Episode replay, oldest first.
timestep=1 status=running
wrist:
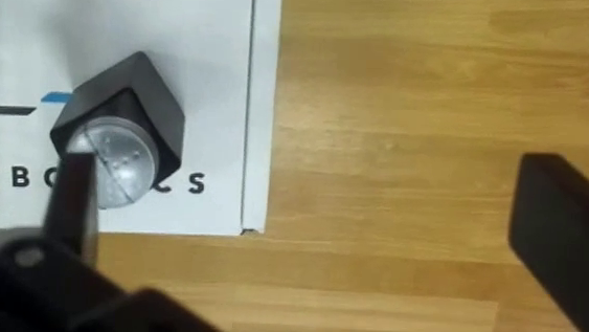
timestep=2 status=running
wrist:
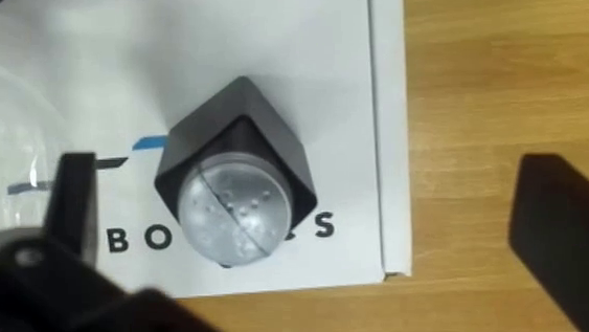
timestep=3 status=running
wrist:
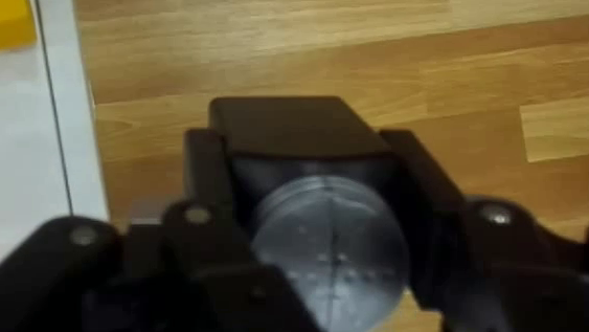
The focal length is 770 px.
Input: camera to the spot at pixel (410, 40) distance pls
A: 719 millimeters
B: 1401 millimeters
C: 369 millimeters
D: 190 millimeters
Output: C
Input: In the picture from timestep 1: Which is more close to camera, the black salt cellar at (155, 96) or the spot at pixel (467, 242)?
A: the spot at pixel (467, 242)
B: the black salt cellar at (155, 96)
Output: B
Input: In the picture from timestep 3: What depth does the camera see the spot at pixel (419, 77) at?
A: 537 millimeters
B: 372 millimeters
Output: B
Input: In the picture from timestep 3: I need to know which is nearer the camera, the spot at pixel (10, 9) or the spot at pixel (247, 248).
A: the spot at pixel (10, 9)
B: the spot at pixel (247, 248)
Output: B
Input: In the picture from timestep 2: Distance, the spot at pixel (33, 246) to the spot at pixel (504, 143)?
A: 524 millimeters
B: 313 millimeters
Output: B
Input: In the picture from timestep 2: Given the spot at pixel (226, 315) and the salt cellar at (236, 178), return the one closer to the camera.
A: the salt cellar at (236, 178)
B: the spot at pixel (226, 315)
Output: A
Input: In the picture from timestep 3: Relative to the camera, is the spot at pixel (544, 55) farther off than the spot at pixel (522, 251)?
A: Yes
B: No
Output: A
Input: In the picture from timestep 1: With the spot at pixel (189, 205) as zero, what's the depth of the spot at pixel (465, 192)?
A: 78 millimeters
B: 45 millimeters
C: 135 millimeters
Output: C
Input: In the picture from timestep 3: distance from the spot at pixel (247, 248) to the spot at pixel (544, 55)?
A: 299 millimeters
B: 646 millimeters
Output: A
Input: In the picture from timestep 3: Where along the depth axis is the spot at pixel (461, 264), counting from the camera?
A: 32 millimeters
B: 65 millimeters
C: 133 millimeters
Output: C
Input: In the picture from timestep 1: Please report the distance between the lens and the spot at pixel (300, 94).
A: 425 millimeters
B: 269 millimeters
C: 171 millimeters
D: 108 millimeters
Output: A
